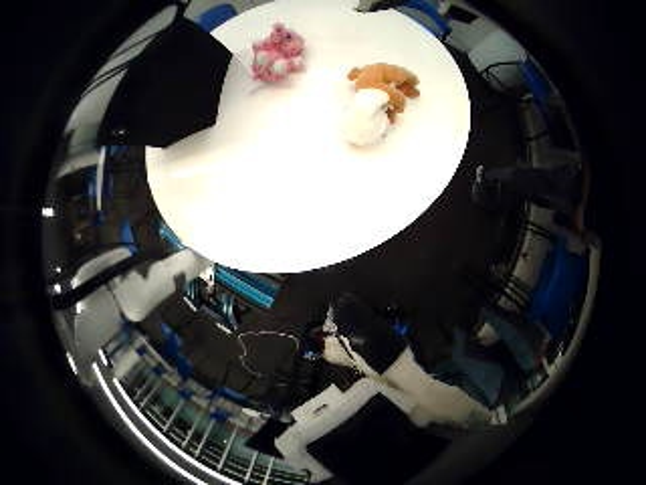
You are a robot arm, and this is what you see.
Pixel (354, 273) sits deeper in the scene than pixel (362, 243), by 0.760 m.
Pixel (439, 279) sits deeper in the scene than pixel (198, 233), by 0.676 m.
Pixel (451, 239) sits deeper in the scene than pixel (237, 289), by 0.476 m.
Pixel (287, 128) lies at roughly 0.263 m from the camera.
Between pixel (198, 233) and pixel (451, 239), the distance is 1.471 m.
